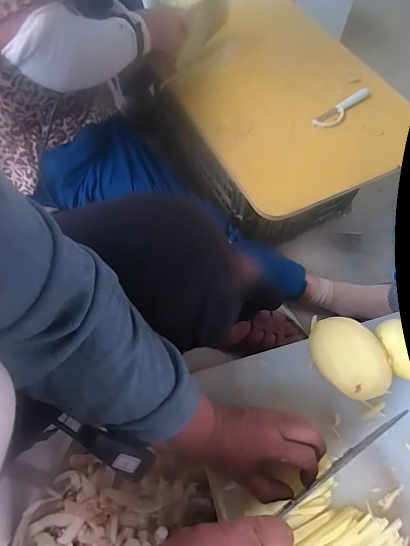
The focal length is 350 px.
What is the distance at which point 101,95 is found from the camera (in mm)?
614

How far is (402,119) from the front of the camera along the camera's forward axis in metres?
0.666

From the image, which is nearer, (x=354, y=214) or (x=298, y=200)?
(x=298, y=200)

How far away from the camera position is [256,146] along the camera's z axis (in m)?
0.635

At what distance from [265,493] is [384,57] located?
1.344 meters

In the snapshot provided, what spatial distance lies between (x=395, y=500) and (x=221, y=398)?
216 millimetres

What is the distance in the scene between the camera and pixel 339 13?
3.808ft

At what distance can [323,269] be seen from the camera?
843 mm

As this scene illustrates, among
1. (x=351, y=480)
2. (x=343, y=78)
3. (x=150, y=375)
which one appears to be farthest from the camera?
(x=343, y=78)

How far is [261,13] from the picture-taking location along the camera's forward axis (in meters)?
0.755

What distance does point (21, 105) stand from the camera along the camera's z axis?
0.535 metres

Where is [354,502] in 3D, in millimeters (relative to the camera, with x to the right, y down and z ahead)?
(163, 251, 380)

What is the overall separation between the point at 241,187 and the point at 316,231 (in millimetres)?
373

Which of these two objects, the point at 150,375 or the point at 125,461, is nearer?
the point at 150,375

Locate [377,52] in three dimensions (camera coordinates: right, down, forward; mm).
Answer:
(565, -721, 1135)

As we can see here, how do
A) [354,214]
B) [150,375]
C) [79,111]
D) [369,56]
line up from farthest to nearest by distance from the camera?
[369,56]
[354,214]
[79,111]
[150,375]

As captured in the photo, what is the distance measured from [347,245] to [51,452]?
0.785m

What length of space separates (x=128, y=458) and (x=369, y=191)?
911 mm

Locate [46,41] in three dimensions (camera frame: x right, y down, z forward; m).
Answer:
(-0.178, -0.261, 0.391)

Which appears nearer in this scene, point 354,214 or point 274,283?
point 274,283

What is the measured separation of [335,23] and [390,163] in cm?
86.9

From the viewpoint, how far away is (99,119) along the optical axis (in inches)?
24.77

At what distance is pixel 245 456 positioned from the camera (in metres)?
0.341
